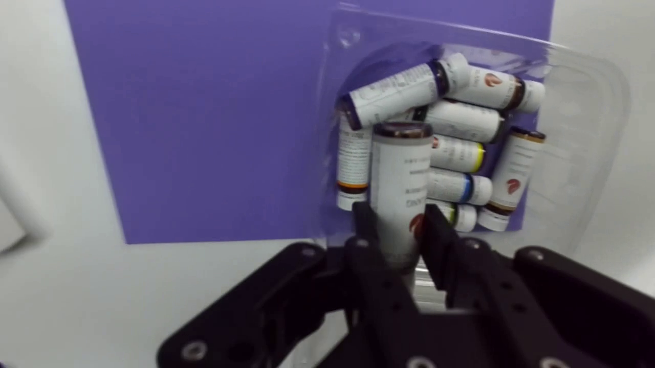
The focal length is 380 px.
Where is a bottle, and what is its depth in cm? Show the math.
Location: (412, 88)
Endpoints: (346, 114), (469, 66)
Apparent size = √((469 − 346)² + (114 − 66)²) = 132 px
Real size ≈ 7.9 cm
Depth = focal length × real size ÷ apparent size = 380 × 7.9 ÷ 132 = 22.7 cm
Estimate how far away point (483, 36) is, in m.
0.256
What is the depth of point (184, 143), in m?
0.279
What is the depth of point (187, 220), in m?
0.301
